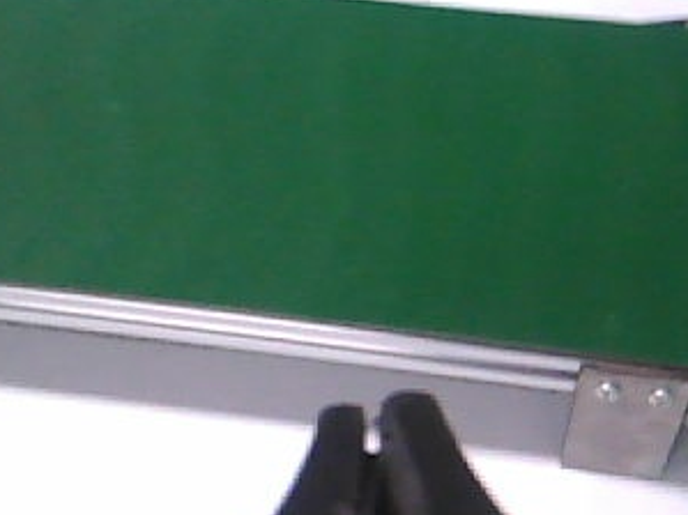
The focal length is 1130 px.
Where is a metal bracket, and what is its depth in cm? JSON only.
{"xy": [629, 412], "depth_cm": 35.6}
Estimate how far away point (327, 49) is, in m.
0.424
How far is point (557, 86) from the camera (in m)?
0.410
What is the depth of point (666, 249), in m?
0.365
